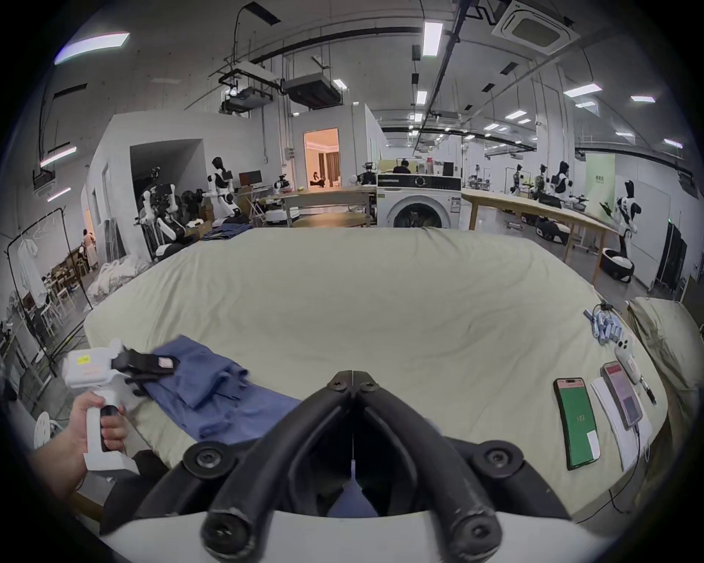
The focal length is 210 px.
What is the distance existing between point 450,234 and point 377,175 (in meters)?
0.691

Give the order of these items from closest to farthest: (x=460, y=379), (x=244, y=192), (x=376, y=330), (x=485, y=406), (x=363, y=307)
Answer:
(x=485, y=406) → (x=460, y=379) → (x=376, y=330) → (x=363, y=307) → (x=244, y=192)

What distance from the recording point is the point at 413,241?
80.4 centimetres

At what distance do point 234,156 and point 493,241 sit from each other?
235.32 inches

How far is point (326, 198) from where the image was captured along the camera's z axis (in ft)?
5.055

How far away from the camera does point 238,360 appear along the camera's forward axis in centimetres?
31.2

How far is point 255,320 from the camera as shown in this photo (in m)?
0.408

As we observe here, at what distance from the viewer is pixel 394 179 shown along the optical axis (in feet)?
4.154

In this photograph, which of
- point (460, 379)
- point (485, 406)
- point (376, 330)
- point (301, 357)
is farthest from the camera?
point (376, 330)

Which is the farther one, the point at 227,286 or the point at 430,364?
the point at 227,286

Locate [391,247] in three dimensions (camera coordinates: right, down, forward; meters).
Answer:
(0.148, -0.126, 0.760)

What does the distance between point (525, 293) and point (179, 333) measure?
87.4 centimetres

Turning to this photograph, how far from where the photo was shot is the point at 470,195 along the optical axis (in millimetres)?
1174

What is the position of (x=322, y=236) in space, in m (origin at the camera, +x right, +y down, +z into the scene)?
(-0.134, -0.206, 0.936)

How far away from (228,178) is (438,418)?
4.308m

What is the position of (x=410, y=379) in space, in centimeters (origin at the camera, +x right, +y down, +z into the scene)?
(8.5, 14.3, 27.5)

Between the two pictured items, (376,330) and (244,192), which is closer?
(376,330)

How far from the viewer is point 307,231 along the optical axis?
104.1 centimetres

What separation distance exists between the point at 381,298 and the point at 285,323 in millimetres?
215

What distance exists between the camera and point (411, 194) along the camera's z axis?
4.207 feet

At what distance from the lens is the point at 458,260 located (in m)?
0.630

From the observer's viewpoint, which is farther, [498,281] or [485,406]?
[498,281]

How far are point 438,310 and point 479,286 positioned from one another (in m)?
0.177
